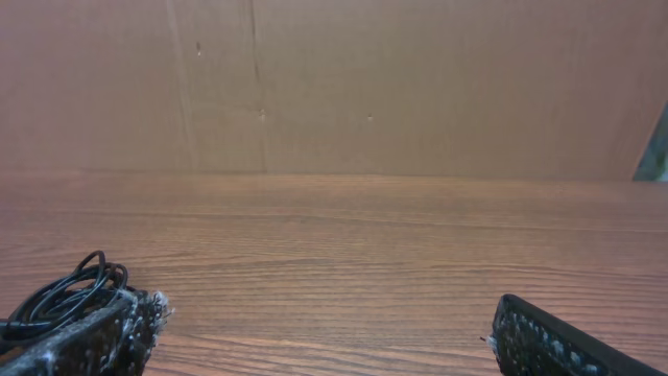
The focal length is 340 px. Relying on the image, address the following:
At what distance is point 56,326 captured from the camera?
29.0 centimetres

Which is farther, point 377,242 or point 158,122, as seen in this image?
point 158,122

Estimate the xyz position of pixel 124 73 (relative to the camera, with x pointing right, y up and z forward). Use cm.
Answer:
(-36.7, 20.1, 59.7)

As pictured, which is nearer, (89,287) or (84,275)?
(89,287)

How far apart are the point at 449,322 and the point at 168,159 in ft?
1.901

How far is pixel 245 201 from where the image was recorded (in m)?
0.550

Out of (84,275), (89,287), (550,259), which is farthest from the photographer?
(550,259)

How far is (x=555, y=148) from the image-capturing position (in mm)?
587

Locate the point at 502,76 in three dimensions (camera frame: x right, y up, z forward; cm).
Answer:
(27.7, 17.8, 54.4)

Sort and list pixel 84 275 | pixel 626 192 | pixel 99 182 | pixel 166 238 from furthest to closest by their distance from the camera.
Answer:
pixel 99 182 > pixel 626 192 > pixel 166 238 > pixel 84 275

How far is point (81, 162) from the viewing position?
2.236 ft

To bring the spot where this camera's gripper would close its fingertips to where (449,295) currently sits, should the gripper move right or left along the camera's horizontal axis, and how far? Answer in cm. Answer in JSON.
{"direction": "right", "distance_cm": 12.4}

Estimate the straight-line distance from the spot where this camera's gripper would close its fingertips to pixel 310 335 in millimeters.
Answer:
238

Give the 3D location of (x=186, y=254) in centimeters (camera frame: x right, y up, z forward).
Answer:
(-18.2, -8.5, 42.4)

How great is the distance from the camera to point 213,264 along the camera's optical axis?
404 millimetres

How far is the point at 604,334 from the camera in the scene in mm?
305

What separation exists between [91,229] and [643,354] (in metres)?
0.642

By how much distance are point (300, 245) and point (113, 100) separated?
46.9cm

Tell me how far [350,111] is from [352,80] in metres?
0.051

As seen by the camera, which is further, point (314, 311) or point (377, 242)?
point (377, 242)

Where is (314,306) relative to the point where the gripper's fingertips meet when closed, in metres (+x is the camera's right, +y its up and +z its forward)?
(-0.016, -0.087, 0.248)

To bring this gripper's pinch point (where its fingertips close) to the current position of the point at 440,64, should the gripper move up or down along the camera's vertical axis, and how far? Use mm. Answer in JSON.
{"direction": "up", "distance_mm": 232}

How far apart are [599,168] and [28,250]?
2.923ft

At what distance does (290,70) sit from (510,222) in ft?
1.368

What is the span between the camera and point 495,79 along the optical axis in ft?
1.797

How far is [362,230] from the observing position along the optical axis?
468mm

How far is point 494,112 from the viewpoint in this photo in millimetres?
570
